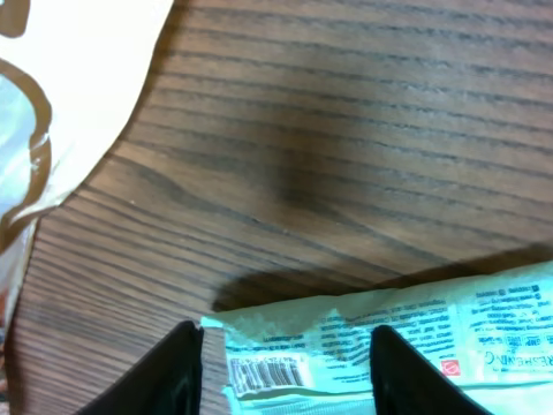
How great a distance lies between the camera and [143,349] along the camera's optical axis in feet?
0.497

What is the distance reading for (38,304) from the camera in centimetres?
15.5

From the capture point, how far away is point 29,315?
0.157 m

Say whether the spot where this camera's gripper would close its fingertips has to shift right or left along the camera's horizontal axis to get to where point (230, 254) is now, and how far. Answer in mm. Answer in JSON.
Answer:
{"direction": "left", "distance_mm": 21}

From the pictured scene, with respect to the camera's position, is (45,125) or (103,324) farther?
(103,324)

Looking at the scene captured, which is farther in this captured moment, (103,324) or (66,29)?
(103,324)

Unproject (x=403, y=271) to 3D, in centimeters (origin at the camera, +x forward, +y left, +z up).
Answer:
(13.0, -4.5, -2.3)

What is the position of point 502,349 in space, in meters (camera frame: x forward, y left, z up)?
(0.104, -0.065, -0.041)

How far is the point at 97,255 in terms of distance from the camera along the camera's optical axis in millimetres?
147

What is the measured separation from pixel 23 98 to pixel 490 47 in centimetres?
15.1

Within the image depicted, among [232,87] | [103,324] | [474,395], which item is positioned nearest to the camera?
[474,395]

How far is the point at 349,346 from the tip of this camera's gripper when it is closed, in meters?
0.027

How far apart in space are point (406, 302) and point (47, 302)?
138 millimetres

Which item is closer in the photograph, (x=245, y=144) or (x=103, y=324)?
(x=245, y=144)

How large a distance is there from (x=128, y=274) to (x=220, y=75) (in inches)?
3.25

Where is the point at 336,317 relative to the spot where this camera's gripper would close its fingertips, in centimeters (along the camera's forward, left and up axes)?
(2.3, -1.4, -0.1)

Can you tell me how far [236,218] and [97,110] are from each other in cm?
5.8

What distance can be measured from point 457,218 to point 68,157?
0.437 feet

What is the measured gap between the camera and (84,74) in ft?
0.402

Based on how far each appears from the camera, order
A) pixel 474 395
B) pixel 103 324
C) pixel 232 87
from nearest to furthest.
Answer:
pixel 474 395
pixel 232 87
pixel 103 324

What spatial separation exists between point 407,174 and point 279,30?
65 mm

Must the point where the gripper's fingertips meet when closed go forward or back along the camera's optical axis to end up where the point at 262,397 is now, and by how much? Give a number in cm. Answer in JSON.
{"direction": "forward", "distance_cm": 2.7}

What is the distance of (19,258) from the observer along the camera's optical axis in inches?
5.74

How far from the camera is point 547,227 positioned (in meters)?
0.121

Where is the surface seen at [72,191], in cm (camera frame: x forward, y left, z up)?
(14.4, 7.7, 0.6)

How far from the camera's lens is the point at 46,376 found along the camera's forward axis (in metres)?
0.161

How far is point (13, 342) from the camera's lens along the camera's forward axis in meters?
0.160
